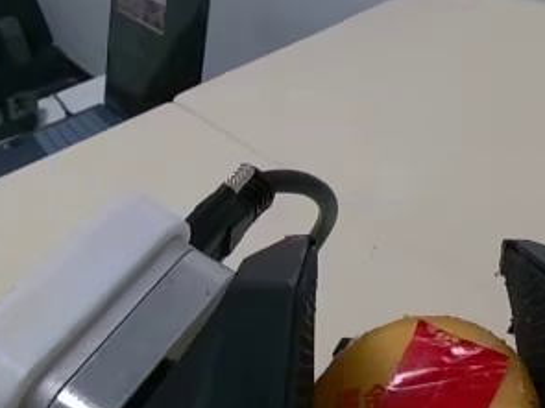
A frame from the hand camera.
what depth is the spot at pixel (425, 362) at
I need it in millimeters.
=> 82
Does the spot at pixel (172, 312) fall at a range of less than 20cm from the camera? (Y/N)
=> Y
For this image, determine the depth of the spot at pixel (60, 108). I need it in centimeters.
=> 113.4
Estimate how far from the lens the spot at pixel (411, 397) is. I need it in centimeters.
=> 8.0
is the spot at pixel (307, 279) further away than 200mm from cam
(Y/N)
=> N
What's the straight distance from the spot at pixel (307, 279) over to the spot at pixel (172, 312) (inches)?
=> 1.7
